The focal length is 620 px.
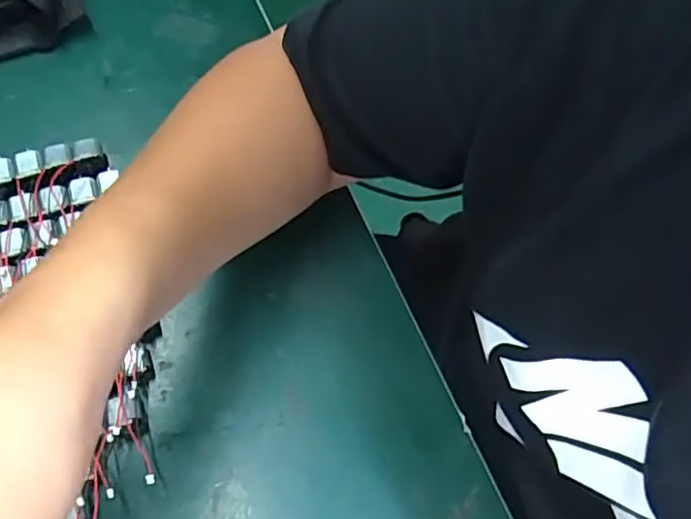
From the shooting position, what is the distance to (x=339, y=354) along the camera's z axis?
15.99 inches

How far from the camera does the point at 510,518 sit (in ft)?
1.231

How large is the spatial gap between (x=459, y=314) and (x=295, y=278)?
10.9 cm

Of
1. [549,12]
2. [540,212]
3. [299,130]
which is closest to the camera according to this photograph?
[549,12]

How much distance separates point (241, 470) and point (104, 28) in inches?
13.53

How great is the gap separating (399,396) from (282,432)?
0.080 metres

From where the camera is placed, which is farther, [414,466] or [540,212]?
[414,466]

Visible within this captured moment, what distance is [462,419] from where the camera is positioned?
1.296 ft

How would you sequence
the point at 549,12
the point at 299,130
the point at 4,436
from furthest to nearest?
the point at 299,130 → the point at 549,12 → the point at 4,436

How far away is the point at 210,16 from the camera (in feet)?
1.564

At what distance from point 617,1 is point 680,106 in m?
0.039

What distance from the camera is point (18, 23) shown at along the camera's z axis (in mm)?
440

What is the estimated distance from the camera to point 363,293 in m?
0.417

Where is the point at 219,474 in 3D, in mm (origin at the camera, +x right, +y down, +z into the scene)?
(-77, 131, 361)

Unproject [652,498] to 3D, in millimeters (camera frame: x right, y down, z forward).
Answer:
(110, 87, 229)

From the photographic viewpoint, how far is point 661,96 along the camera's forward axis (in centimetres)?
20.3

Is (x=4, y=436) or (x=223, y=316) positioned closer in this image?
(x=4, y=436)

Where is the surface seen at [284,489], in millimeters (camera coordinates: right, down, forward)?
(-38, 140, 365)

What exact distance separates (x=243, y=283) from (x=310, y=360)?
67 millimetres

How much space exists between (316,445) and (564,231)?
0.678 ft

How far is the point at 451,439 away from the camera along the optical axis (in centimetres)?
39.0

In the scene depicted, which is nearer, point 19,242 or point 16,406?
point 16,406

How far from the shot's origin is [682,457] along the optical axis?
21.9cm
